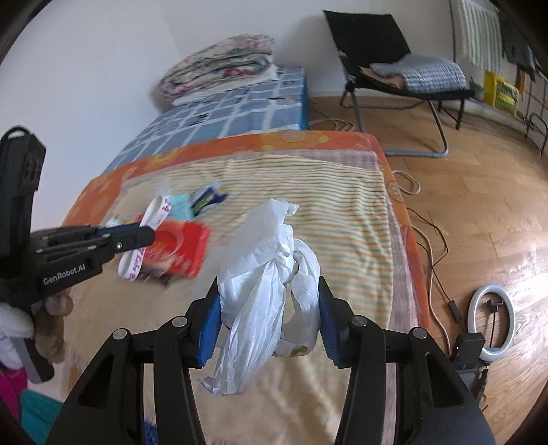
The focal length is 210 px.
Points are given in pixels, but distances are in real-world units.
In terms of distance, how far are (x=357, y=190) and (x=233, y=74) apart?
1.111 m

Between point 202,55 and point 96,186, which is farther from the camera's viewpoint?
point 202,55

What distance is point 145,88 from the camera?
3.326 ft

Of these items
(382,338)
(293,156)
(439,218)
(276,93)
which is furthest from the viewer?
(276,93)

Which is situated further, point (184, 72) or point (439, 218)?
point (184, 72)

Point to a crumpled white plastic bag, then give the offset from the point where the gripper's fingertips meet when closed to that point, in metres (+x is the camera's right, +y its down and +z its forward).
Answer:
[271, 281], offset (0.000, -0.012, -0.035)

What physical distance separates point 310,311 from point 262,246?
0.124 ft

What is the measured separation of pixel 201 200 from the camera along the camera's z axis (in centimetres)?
34.7

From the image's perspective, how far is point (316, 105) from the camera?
4.364 ft

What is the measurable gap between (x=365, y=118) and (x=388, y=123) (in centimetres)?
15.1

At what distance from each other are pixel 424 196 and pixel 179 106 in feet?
4.754

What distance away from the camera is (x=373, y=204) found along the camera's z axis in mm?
301

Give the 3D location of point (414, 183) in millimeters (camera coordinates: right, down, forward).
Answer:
(600, -180, 707)

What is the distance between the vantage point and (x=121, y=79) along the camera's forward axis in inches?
31.32

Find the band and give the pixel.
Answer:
(135,264)

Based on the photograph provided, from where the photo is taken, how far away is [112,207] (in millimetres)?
465

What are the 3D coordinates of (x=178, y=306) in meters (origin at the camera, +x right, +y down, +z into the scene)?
(-0.125, 0.109, 0.257)

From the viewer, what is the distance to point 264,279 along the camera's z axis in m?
0.093

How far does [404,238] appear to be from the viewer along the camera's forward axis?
0.265m
